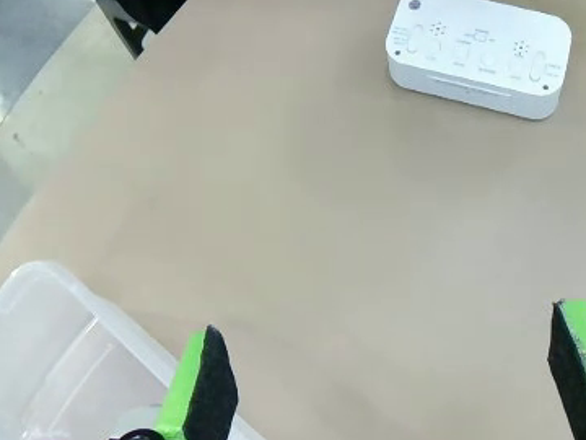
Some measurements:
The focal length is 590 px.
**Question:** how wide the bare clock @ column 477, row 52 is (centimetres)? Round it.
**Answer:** 8 cm, roughly.

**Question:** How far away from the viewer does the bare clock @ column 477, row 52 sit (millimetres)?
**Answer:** It's about 424 mm away.

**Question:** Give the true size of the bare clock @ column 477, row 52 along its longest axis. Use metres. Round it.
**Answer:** It comes to about 0.14 m.

